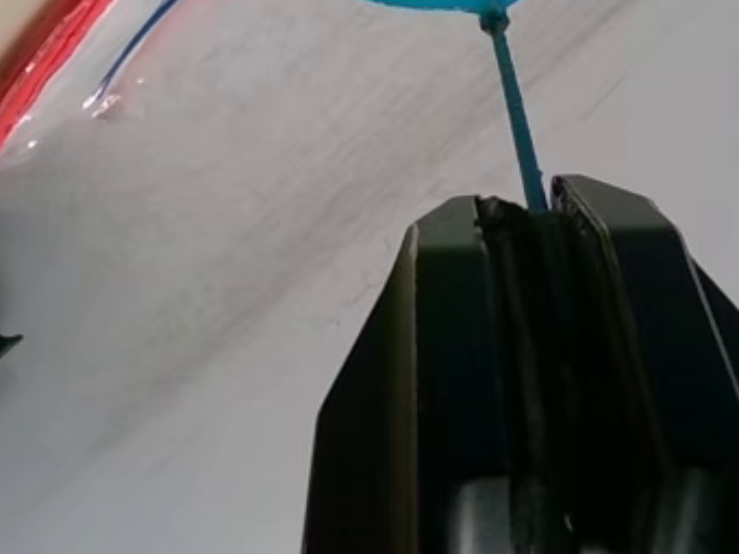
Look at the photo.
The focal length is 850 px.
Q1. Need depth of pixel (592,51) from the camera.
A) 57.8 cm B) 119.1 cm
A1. A) 57.8 cm

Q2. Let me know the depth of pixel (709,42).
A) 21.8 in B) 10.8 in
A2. A) 21.8 in

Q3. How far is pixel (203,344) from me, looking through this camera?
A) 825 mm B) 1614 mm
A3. A) 825 mm

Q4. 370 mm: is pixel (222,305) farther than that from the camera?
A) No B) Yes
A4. B) Yes

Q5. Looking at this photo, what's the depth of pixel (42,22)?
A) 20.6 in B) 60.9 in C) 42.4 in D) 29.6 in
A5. A) 20.6 in

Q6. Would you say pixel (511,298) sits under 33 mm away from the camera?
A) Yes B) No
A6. B) No

